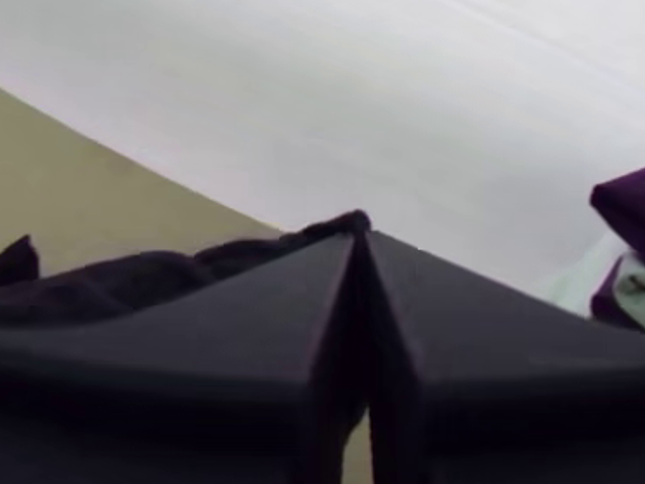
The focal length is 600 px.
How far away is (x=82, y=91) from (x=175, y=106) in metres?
0.093

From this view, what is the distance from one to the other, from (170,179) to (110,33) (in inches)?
5.22

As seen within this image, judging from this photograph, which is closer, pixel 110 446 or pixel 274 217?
pixel 110 446

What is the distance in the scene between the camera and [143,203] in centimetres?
42.1

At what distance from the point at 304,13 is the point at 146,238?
0.201 m

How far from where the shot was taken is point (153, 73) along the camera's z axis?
46.4 centimetres

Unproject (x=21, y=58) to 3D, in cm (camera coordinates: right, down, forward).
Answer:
(-28.0, -15.3, 48.0)

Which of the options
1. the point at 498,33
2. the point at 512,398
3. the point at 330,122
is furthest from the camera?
the point at 330,122

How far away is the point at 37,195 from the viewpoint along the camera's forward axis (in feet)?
1.249

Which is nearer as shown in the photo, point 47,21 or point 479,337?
point 479,337

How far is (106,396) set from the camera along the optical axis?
1.59 inches

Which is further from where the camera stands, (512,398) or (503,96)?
(503,96)

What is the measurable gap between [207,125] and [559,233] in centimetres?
30.9

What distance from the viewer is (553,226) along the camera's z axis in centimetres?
47.8

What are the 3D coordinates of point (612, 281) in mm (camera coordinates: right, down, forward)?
(138, 25, 264)

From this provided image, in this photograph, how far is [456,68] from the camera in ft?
1.386

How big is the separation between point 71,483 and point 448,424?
0.027 meters

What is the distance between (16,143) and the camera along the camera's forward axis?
0.409 metres

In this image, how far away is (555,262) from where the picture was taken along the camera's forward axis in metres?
0.494

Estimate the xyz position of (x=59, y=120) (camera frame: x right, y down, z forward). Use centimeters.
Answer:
(-21.7, -8.9, 45.0)

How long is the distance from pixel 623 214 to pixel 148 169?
1.126 ft

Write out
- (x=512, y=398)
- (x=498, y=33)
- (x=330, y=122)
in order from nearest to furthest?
(x=512, y=398) < (x=498, y=33) < (x=330, y=122)

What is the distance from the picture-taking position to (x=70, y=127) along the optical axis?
0.487 metres
